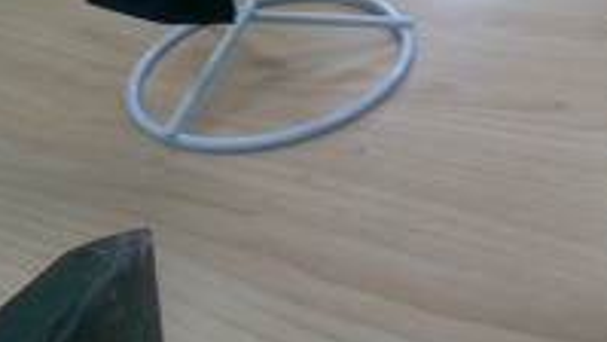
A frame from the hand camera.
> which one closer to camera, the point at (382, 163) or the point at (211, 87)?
the point at (382, 163)
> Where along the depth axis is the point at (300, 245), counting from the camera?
~225 millimeters
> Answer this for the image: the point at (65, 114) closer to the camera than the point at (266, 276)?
no
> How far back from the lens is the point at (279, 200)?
~246 millimeters
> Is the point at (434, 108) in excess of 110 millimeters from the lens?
yes
